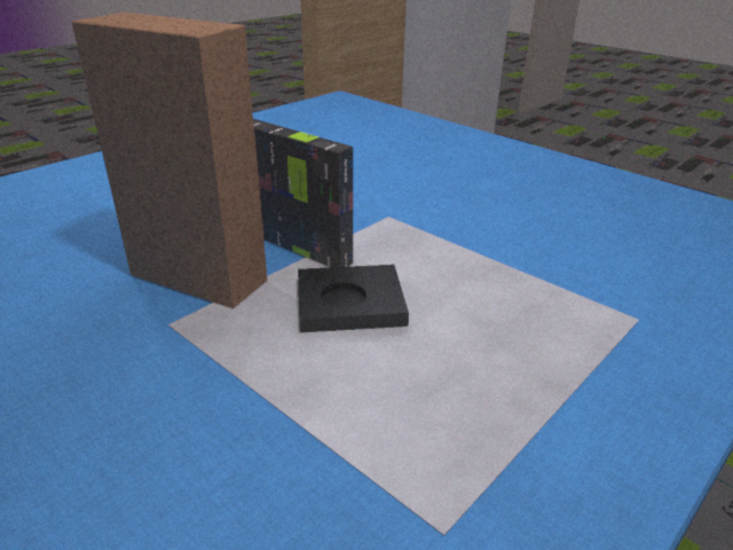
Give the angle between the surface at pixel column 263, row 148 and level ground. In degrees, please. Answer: 90
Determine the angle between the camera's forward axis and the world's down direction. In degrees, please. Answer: 58
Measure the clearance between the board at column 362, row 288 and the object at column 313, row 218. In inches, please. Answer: 0.4
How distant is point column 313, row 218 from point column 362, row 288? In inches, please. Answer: 3.2
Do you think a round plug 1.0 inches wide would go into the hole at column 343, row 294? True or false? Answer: True.
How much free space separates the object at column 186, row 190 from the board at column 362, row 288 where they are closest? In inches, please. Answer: 1.0
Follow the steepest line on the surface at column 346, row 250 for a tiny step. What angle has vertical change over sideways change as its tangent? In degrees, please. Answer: 90
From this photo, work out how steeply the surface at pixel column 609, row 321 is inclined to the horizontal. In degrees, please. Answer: 0
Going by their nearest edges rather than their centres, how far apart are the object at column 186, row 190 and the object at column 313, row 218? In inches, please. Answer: 1.9
